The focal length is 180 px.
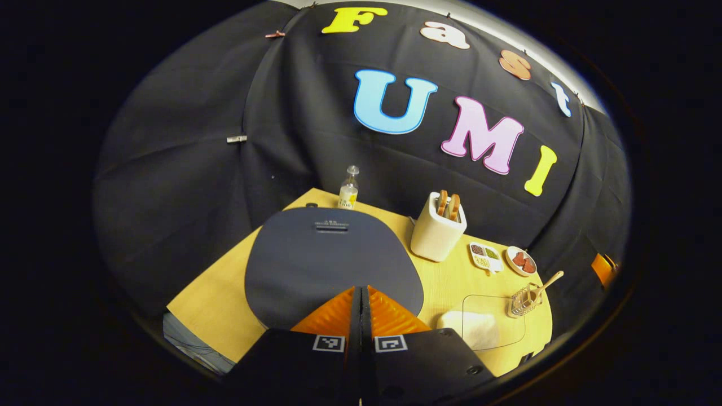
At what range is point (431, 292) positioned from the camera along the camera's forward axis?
404 millimetres

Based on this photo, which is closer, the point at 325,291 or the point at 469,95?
the point at 325,291

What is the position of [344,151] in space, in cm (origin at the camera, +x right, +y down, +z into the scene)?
(-6.9, -24.7, 69.2)

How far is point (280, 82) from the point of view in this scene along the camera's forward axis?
0.591 meters

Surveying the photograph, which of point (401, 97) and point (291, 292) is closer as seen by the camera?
point (291, 292)

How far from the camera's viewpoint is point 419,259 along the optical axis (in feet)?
1.701

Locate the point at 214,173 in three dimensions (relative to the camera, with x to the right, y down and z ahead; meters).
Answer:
(-0.651, -0.164, 0.587)

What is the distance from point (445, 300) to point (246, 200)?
99.3cm

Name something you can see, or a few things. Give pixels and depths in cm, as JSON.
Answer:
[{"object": "rice cooker", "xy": [333, 259], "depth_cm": 19.8}]

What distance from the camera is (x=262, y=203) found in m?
0.839

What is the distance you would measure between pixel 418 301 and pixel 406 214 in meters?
0.621

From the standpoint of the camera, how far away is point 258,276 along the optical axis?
5.97 inches

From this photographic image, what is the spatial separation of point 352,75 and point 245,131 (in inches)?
22.58

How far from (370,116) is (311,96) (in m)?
0.280

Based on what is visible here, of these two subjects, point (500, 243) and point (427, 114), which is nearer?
point (427, 114)

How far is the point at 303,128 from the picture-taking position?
0.674 metres

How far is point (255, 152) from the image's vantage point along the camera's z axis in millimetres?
728

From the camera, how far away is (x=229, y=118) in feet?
1.803
